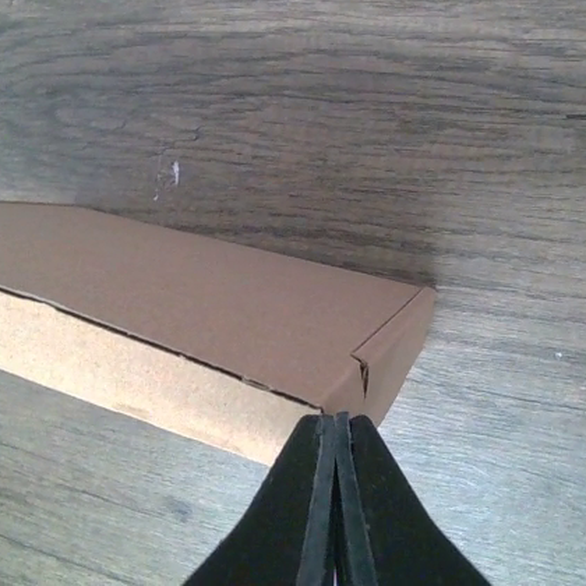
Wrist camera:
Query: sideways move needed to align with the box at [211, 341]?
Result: 2.8 centimetres to the left
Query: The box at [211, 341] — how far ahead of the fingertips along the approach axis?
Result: 3.0 centimetres
